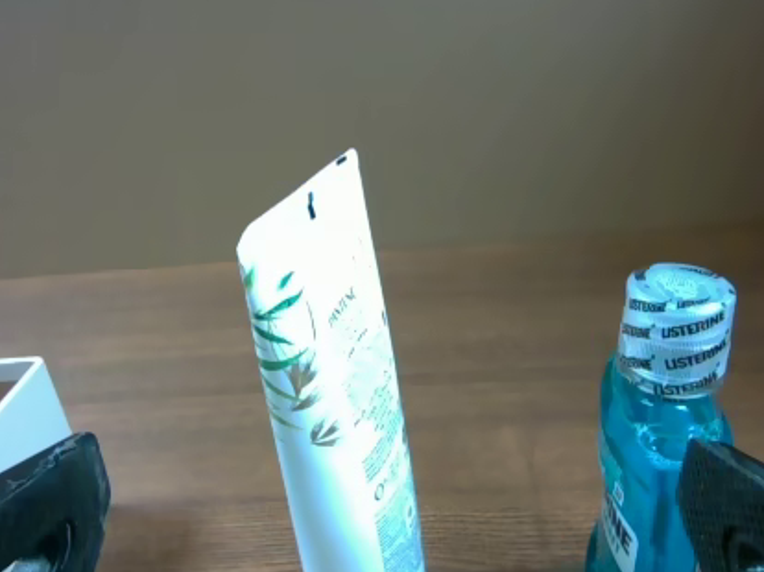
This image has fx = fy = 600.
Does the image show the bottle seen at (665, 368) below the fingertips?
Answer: No.
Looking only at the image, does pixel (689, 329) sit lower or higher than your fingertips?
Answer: In the image, pixel (689, 329) appears higher than the fingertips.
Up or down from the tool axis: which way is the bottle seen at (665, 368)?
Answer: It's down in the gripper's frame.
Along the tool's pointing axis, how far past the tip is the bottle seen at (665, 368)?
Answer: 2.8 inches ahead.
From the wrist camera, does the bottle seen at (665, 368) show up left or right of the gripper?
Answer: Right, as far as I can tell.
